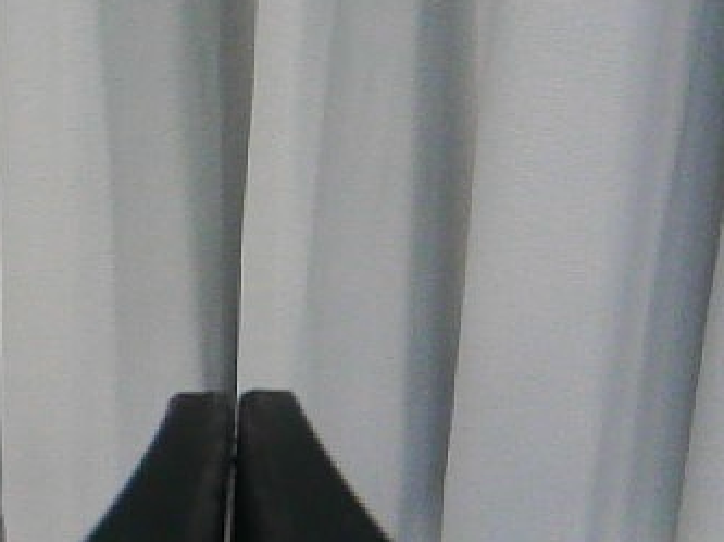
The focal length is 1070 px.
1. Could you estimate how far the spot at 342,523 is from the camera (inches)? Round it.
3 inches.
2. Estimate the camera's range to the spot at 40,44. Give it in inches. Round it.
19 inches.
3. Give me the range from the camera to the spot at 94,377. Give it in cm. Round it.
55 centimetres.
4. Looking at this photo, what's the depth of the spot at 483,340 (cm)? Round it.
55 centimetres.
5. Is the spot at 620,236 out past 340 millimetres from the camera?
Yes.
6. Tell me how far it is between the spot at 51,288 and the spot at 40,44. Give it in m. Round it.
0.13 metres.
